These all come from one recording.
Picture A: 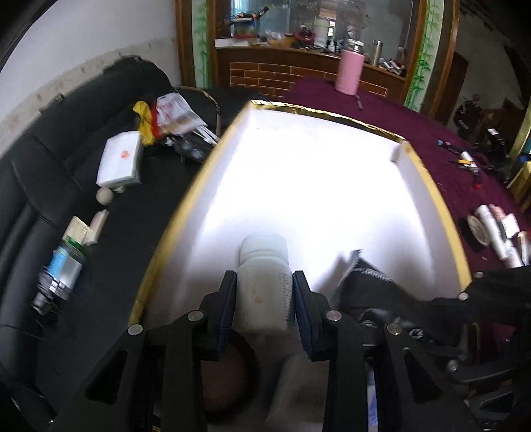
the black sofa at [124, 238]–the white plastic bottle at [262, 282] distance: 61 centimeters.
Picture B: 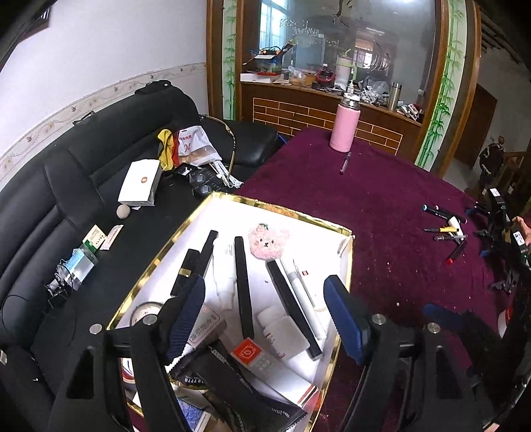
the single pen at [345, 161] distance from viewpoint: 51 centimeters.
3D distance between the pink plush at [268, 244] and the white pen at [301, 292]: 8 centimeters.
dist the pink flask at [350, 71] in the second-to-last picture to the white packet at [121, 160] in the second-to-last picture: 84 centimeters.
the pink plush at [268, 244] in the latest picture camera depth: 27 centimeters.
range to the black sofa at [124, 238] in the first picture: 53 centimeters.
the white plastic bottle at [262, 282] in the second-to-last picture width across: 3 centimeters.
